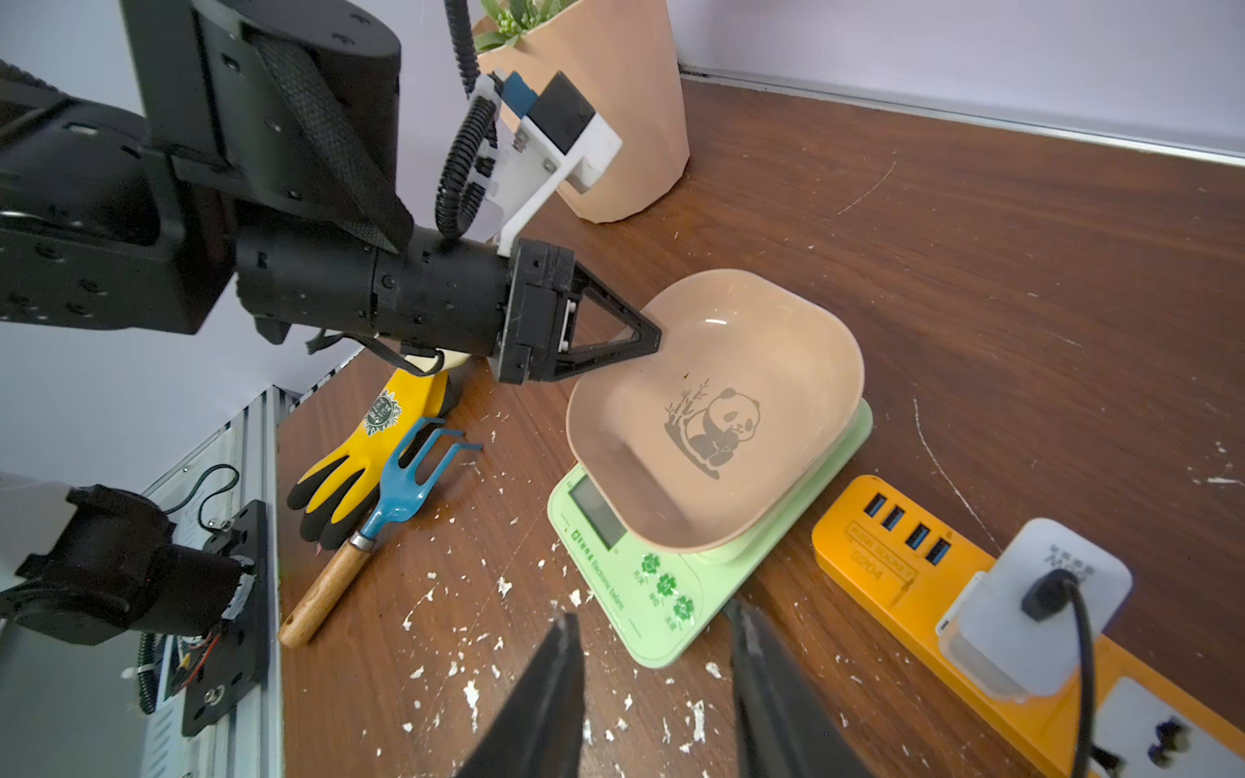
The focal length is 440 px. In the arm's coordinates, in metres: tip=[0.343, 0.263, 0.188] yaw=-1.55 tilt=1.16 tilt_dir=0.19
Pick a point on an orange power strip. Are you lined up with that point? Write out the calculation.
Orange power strip: pixel (875, 539)
Going straight down, the gripper lands at: (770, 707)
Error right in the image: about 0.065 m
Error up in the image: about 0.060 m
Image right, in the arm's axes = (cos(yaw), sin(yaw)) = (cos(-1.55), sin(-1.55)) = (0.021, -1.000)
Image up, in the arm's axes = (-sin(yaw), cos(yaw)) = (1.000, 0.021)
Move = error right * image right + error up * image up = 0.065 * (0.021, -1.000) + 0.060 * (1.000, 0.021) = (0.061, -0.064) m
New position = tip + move = (0.343, 0.263) + (0.061, -0.064) = (0.404, 0.199) m
Length of the move = sqrt(0.061^2 + (-0.064)^2) = 0.088 m
Lined up (within 0.02 m)? 0.088 >= 0.02, so no
